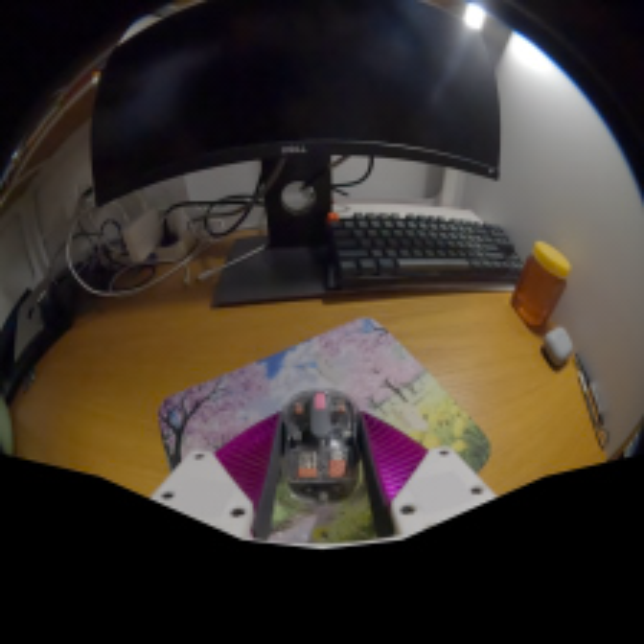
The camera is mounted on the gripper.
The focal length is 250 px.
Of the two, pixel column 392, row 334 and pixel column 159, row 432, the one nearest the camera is pixel column 159, row 432.
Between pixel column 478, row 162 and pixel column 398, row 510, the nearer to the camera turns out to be pixel column 398, row 510.
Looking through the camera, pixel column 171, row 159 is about 19.6 cm away.
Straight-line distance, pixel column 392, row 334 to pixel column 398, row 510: 23.2 cm.
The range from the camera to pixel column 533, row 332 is 28.0 cm.
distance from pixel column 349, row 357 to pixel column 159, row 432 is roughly 21.1 cm
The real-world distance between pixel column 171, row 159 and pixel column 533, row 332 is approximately 53.7 cm.
